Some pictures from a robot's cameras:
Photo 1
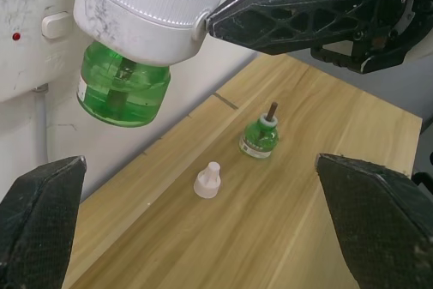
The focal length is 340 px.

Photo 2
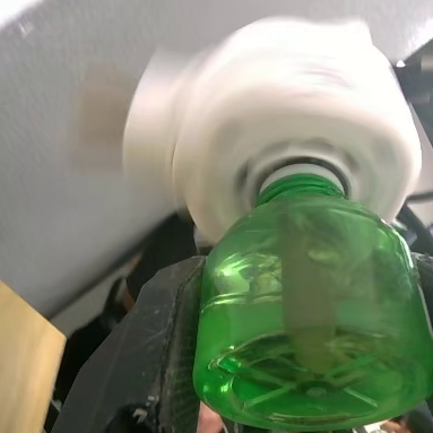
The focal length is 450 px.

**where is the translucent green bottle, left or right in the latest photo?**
right

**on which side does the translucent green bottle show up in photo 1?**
left

